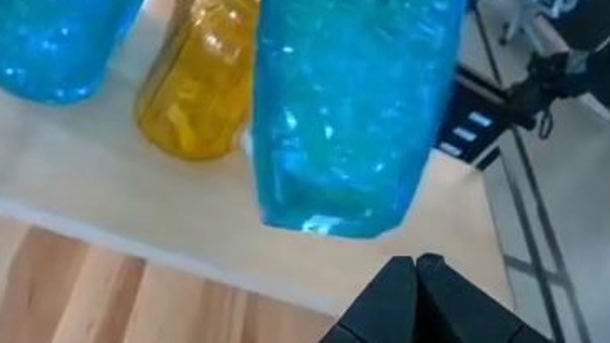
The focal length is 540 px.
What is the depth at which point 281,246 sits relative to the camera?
0.34 metres

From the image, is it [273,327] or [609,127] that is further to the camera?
[609,127]

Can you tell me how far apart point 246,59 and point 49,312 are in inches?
9.29

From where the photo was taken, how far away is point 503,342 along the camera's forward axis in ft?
0.22

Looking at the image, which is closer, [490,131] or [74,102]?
[74,102]

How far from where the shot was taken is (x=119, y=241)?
0.29 metres

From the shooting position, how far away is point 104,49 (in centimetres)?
32.2

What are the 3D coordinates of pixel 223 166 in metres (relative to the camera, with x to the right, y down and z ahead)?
(-0.051, -0.003, 0.352)

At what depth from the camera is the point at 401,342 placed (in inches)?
2.62

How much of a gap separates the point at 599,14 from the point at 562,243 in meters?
2.06

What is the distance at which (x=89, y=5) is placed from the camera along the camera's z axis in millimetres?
292

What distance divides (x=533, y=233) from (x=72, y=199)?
2435mm

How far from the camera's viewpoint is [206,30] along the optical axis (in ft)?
0.96

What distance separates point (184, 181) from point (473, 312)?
273 mm

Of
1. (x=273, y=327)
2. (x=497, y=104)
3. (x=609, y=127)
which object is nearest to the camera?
(x=273, y=327)

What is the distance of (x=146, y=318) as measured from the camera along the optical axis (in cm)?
42.4

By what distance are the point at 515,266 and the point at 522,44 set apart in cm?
228.9

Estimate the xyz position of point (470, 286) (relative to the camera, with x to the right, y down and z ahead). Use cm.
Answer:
(2.7, 1.9, 8.5)

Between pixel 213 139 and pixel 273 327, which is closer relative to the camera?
pixel 213 139

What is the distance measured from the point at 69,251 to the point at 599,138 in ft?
12.89

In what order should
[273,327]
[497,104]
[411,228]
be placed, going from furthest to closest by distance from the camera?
1. [497,104]
2. [273,327]
3. [411,228]

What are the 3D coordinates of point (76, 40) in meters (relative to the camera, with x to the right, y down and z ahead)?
(-0.120, -0.069, 0.305)

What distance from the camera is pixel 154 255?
11.74 inches
